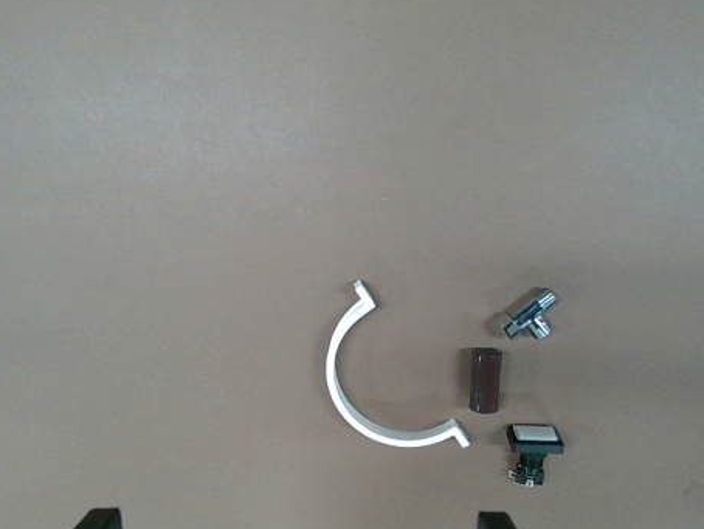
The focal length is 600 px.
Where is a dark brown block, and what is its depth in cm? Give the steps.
Position in the image: (483, 380)
Endpoints: (484, 413), (487, 348)
Apparent size = √((487 − 484)² + (413 − 348)²) = 65 px
Physical size ≈ 6.5 cm
Depth = focal length × physical size ÷ apparent size = 600 × 6.5 ÷ 65 = 60.0 cm
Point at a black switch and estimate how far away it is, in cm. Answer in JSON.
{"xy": [534, 447], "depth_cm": 59.3}
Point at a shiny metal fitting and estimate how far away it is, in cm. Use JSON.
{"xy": [531, 315], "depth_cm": 57.6}
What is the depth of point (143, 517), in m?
0.673
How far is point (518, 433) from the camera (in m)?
0.606
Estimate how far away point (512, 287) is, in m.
0.590
